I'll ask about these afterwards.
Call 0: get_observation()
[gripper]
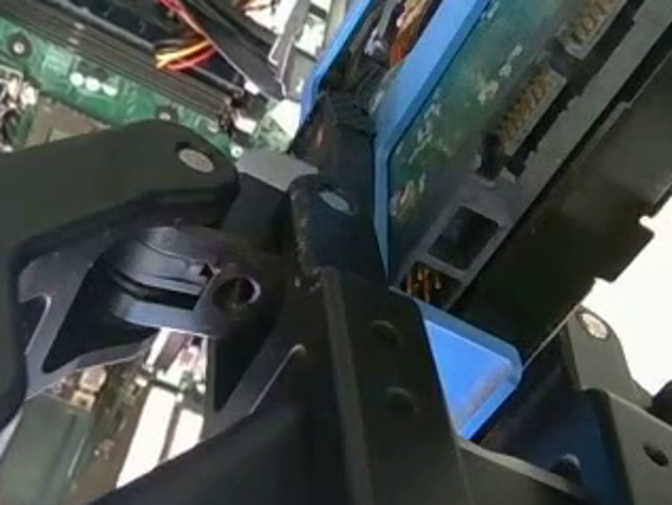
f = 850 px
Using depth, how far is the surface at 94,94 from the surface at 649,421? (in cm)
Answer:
36.1
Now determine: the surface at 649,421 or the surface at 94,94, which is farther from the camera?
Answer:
surface at 94,94
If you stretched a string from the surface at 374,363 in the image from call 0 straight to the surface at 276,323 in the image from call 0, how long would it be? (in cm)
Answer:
2.5
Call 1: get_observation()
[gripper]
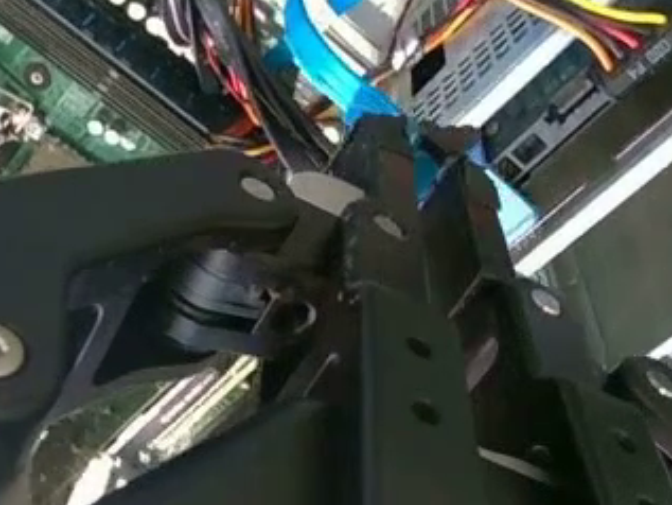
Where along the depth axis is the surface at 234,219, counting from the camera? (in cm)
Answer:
10.6
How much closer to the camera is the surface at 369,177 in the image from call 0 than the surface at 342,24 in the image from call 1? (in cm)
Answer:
19.9
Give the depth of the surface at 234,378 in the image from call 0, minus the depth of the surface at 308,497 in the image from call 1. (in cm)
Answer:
3.4
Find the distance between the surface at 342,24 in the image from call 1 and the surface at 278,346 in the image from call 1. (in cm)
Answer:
25.2
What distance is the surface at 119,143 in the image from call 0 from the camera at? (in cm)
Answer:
10.4
